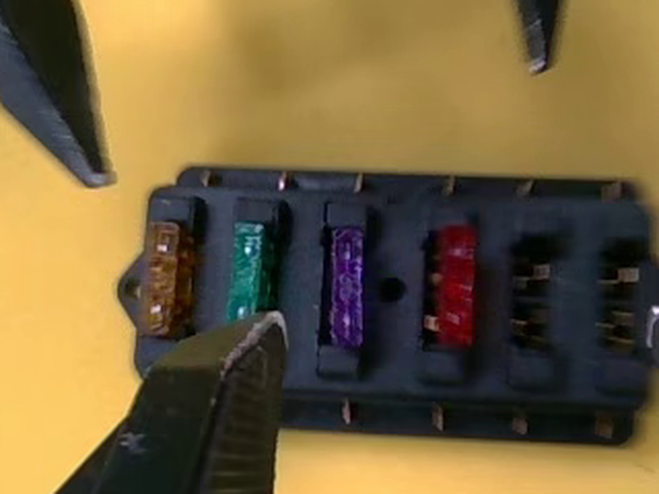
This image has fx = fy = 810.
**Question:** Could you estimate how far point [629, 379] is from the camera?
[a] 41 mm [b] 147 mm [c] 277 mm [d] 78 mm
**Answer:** b

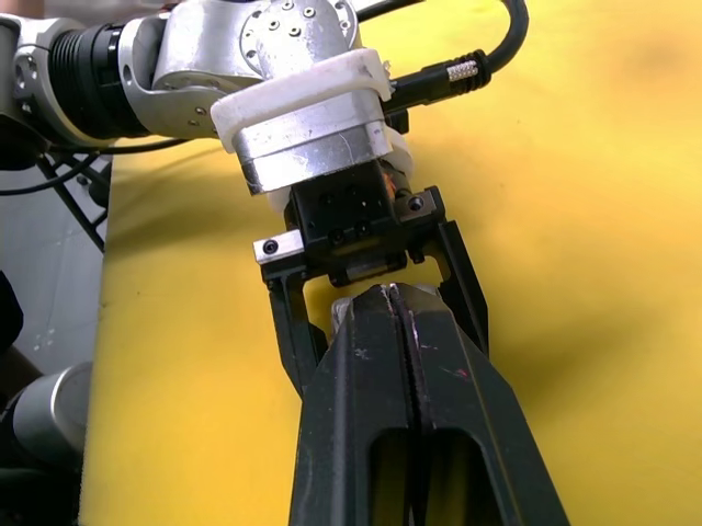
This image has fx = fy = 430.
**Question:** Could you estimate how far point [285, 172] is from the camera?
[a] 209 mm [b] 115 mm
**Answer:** b

